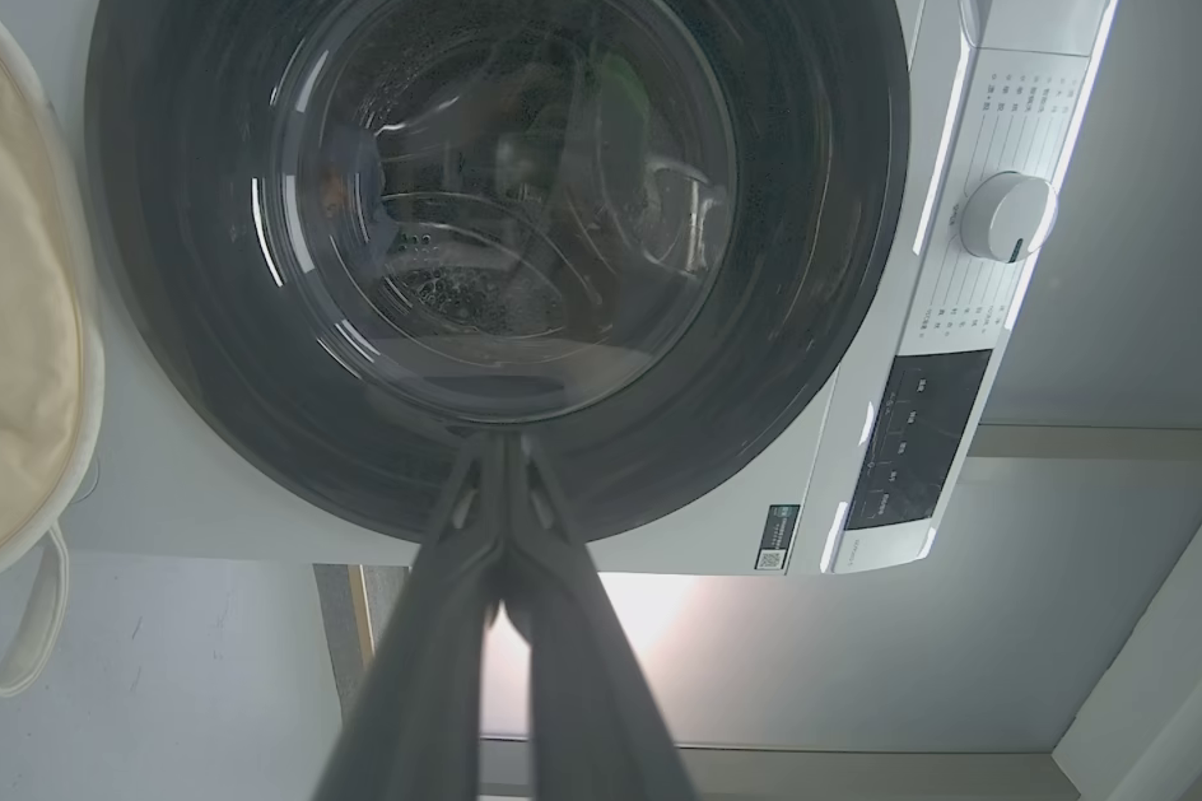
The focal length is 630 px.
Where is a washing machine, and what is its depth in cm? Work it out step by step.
Location: (608, 194)
Endpoints: (101, 256), (1035, 256)
Span in the image = 1035 - 101 = 934 px
True span ~ 64.5 cm
Distance = focal length * true span / span in the image = 630 * 64.5 / 934 = 43.5 cm
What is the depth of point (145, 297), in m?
0.41
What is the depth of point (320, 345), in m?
0.46
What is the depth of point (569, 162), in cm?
43.2
